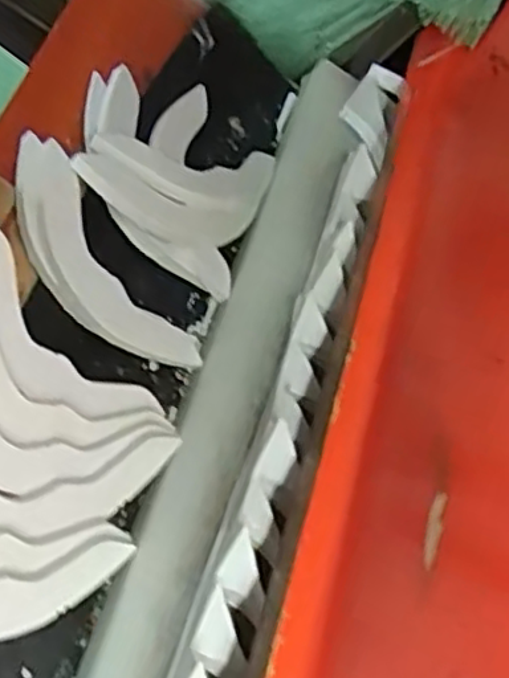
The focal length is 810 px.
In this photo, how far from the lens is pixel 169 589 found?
0.52 metres

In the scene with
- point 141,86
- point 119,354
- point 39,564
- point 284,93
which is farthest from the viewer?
point 284,93

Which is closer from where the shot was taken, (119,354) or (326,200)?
(119,354)

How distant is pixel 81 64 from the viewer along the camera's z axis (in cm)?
64.6

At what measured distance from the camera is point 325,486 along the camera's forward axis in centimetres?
81.8

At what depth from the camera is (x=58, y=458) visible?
507 millimetres

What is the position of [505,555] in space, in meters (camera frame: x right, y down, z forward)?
(0.207, 0.180, 0.701)

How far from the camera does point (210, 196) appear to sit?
621 millimetres

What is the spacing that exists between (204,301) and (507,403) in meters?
0.28

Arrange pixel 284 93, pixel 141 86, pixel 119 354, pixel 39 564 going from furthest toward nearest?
pixel 284 93 > pixel 141 86 > pixel 119 354 > pixel 39 564

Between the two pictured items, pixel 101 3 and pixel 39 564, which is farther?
pixel 101 3

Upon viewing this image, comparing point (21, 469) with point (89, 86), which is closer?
point (21, 469)

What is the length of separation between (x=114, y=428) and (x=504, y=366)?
0.37 meters

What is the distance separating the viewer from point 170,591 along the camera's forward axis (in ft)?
1.70

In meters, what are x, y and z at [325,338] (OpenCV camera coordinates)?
(0.054, -0.001, 0.631)

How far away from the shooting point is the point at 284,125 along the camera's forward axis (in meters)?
0.76

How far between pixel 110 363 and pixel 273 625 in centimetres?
20.9

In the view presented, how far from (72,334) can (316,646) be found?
1.329ft

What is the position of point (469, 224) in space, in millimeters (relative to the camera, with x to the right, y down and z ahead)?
(199, -108, 765)

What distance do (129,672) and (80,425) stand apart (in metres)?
0.15

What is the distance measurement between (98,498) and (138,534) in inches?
1.58

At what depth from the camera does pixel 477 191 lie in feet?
2.47

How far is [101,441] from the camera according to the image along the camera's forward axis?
530 millimetres
